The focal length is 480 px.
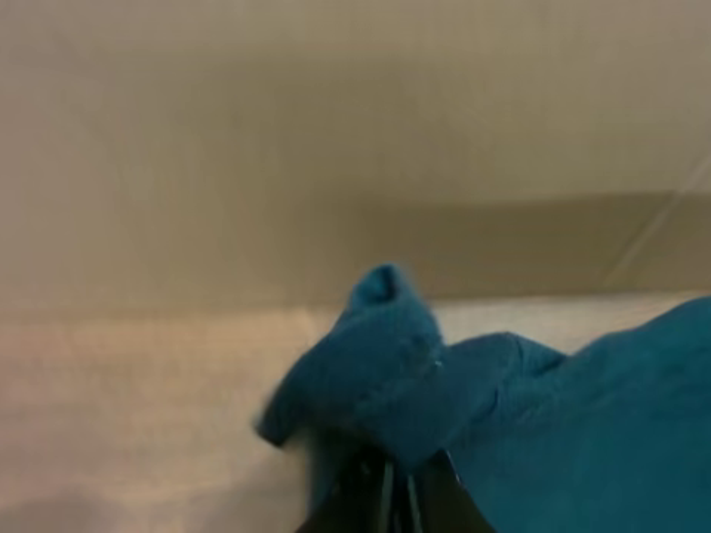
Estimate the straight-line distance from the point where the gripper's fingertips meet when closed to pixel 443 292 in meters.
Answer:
0.397

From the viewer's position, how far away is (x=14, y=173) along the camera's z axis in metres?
0.335

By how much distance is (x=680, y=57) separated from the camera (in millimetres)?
249

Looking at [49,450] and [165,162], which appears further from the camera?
[49,450]

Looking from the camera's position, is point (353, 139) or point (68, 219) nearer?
point (353, 139)

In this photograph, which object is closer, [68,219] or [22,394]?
[68,219]

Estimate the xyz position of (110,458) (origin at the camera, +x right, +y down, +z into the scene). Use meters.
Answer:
(-0.216, 0.170, 0.445)

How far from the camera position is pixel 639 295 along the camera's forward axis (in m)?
0.483

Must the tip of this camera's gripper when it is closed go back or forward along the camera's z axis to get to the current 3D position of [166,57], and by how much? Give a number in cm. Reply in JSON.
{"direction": "forward", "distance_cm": 16.3}

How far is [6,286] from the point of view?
0.472 m

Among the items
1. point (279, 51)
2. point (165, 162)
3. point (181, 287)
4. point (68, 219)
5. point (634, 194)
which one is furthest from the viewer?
point (181, 287)

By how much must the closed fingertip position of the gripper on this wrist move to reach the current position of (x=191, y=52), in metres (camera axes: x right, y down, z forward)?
(-0.092, -0.144, 0.160)

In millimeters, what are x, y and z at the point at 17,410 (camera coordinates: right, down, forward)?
(-311, 134, 472)

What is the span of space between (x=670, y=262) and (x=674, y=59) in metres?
0.250

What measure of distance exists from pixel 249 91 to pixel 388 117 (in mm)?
81

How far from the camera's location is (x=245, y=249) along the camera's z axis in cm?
41.5

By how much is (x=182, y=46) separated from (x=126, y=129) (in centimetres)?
7.4

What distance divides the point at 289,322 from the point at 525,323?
24.0cm

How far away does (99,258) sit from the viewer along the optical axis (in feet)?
1.400

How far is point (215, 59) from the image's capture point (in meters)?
0.259

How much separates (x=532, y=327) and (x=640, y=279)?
12.0 cm

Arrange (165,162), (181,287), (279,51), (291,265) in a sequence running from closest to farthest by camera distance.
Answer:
(279,51) < (165,162) < (291,265) < (181,287)

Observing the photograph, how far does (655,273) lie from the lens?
452mm

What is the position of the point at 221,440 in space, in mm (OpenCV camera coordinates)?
(-119, 157, 444)

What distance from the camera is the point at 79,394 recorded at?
0.476 metres

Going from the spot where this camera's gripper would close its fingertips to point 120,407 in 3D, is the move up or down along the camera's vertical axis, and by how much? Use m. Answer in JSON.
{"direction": "down", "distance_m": 0.097}

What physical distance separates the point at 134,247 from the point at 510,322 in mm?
353
